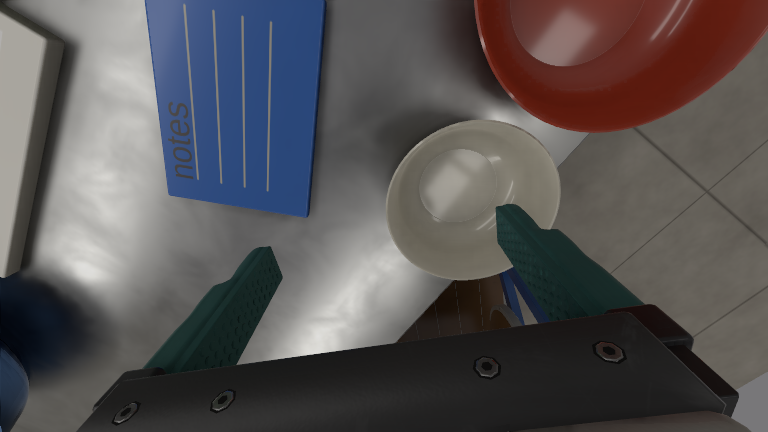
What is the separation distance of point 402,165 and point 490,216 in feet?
0.318

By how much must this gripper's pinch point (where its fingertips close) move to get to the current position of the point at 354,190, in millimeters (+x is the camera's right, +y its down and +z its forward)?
(-23, -34, 91)

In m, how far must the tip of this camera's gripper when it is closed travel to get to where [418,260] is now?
0.070

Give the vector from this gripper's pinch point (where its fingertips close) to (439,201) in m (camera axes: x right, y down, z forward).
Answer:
(0.044, -0.025, 0.086)

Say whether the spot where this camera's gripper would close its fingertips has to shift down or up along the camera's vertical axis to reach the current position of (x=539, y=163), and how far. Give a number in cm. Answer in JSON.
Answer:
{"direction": "up", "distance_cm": 4.7}

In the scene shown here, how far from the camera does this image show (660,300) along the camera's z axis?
1.333 metres

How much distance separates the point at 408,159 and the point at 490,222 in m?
0.093

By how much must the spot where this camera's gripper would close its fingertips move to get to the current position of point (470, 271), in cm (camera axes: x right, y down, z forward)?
(6.3, 2.6, 6.8)

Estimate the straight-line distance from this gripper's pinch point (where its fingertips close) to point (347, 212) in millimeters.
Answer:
105

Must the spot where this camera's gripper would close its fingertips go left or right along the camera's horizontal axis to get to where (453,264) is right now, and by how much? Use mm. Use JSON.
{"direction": "right", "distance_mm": 52}

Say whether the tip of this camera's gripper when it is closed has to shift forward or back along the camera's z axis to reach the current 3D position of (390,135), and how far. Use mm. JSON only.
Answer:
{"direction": "forward", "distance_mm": 73}

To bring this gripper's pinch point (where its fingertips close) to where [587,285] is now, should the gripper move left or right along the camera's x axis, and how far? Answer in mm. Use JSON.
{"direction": "right", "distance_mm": 57}

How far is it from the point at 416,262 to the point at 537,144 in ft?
0.346

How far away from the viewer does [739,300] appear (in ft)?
4.355

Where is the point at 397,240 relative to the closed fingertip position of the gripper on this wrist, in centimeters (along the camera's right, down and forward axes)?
(1.0, 0.3, 5.4)

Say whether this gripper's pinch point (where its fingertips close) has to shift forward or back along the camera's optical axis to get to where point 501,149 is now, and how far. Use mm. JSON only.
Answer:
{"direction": "forward", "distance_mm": 62}

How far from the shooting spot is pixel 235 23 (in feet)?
0.625

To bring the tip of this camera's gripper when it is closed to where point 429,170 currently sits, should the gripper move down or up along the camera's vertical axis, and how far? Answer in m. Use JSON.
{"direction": "up", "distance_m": 0.048}

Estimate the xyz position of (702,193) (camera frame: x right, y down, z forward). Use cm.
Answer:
(118.2, -8.4, 112.9)

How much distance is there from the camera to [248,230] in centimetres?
25.9
